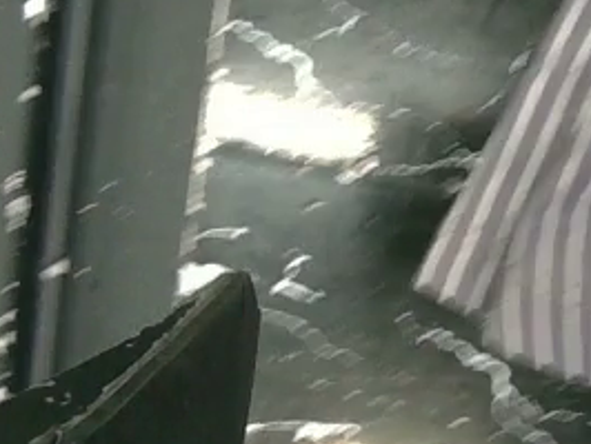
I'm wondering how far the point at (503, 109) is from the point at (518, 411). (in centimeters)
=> 7.3 cm
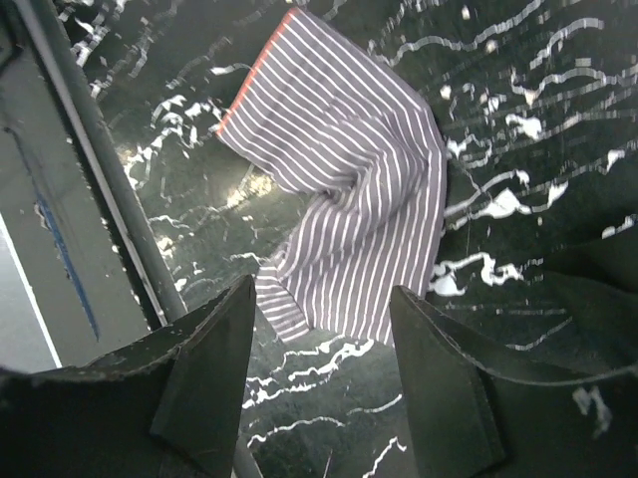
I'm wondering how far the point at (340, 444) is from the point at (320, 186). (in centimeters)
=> 18.9 cm
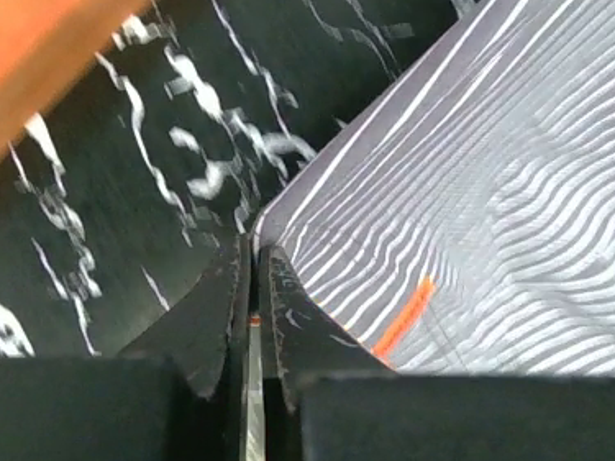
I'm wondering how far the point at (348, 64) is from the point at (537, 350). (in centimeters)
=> 13.6 cm
